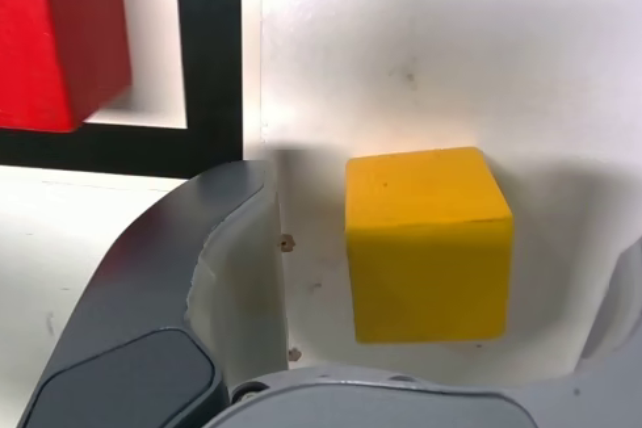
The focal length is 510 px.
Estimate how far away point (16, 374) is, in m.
0.24
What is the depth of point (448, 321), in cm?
13.3
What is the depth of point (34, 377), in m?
0.24
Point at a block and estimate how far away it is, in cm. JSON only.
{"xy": [428, 218], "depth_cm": 12.3}
